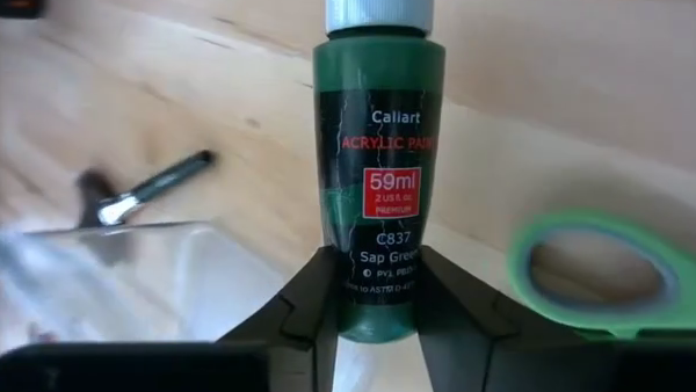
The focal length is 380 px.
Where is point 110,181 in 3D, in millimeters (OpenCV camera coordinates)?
(-173, -11, 269)

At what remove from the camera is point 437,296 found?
8.1 centimetres

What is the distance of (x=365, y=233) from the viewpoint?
0.090 metres

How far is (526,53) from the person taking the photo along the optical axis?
0.128m

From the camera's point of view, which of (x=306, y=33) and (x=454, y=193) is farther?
(x=306, y=33)

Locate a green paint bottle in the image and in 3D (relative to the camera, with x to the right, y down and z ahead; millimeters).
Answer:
[379, 191], at (7, -1, 88)

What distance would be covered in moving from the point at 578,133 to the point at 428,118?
67 millimetres

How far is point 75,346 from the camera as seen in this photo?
35mm

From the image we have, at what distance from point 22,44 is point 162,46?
0.194m

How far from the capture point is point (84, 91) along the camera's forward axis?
274mm

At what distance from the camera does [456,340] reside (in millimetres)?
72

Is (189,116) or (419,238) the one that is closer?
(419,238)

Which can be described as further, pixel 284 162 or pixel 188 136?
pixel 188 136

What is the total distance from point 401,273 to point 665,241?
8.4 cm

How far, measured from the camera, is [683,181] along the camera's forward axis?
0.112m

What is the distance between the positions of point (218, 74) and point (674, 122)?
7.68 inches

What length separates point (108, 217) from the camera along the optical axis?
0.851 feet

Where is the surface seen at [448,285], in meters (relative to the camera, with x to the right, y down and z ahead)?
(0.021, 0.019, 0.079)
